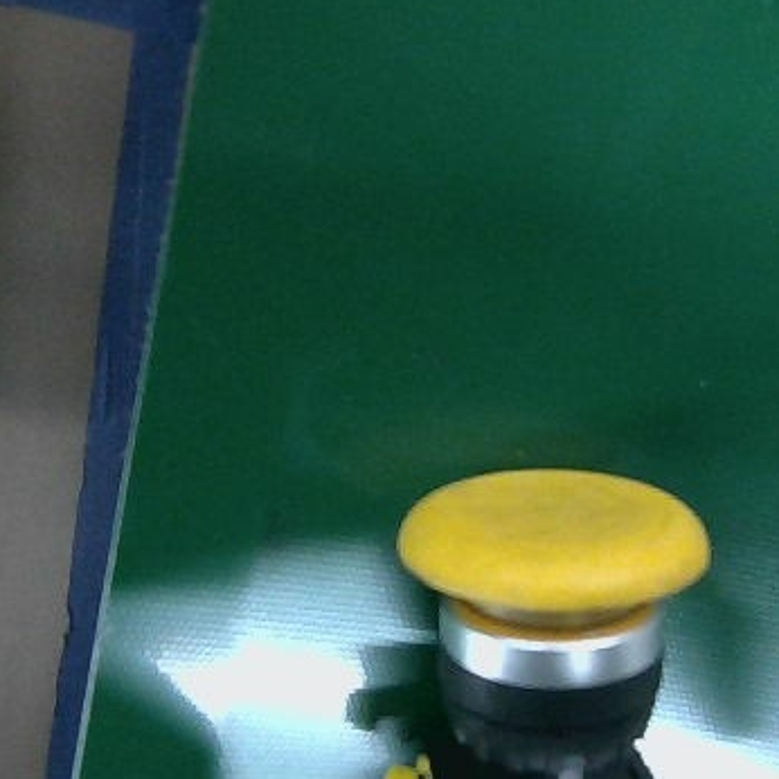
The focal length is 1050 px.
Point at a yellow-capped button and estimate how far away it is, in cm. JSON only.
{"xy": [536, 545], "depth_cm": 13.2}
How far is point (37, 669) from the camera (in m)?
0.211
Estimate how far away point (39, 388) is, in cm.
19.8
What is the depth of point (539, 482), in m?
0.145
